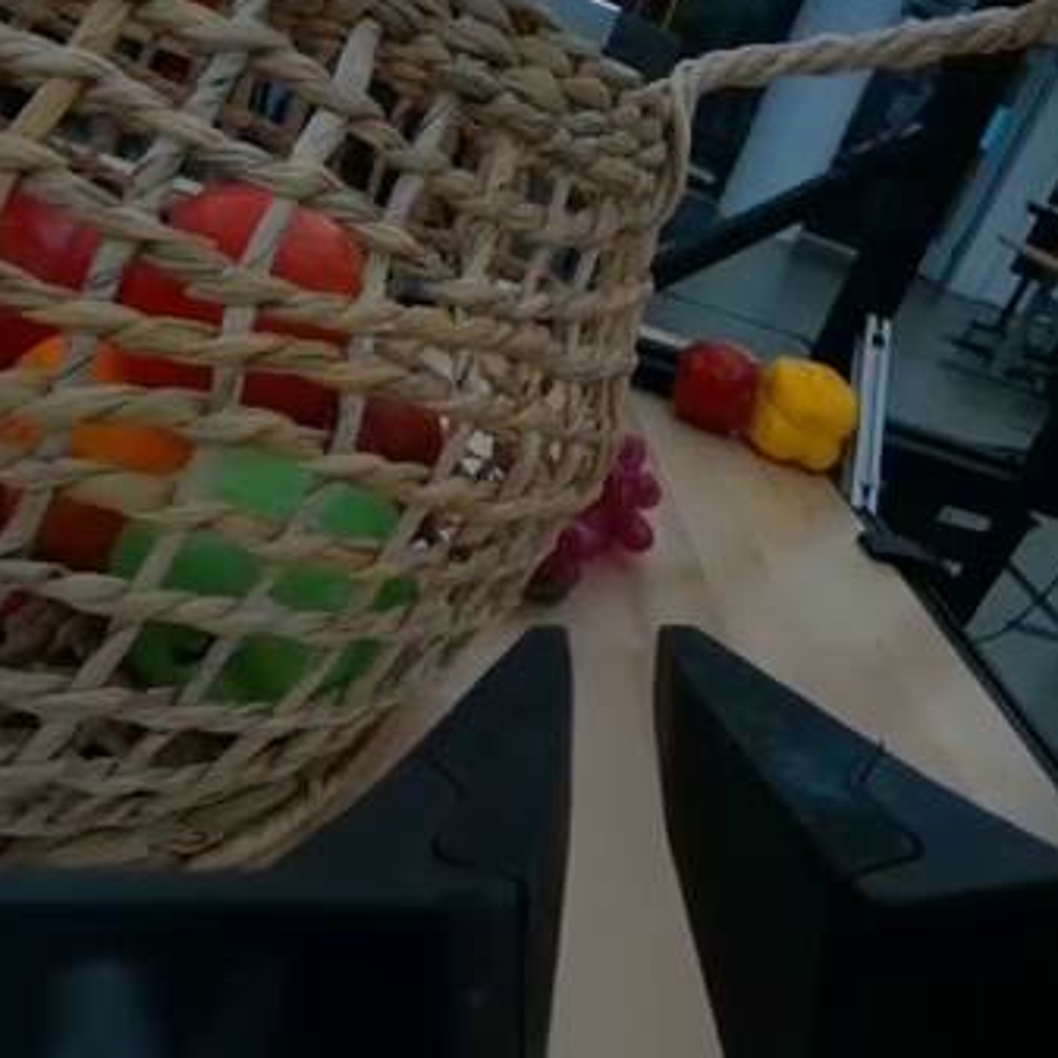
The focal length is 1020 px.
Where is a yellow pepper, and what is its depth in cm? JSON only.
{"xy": [808, 403], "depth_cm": 70.9}
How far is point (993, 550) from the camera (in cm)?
84.5
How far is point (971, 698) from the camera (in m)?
0.491
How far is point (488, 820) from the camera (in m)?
0.064
